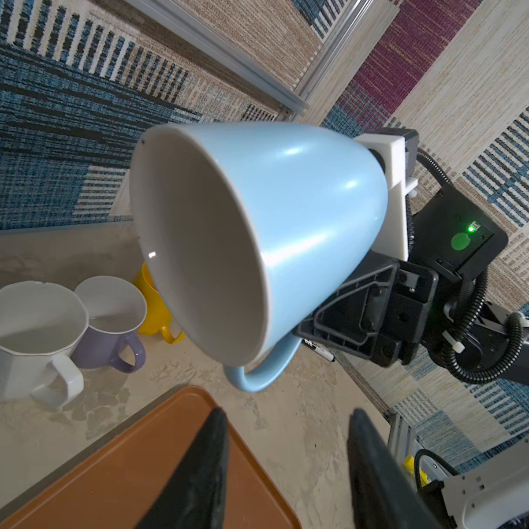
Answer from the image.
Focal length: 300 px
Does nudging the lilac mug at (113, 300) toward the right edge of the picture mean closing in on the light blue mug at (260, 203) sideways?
Yes
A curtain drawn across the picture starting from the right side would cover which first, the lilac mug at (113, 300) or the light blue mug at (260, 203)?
The light blue mug
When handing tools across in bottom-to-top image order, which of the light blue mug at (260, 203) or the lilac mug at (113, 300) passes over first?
The lilac mug
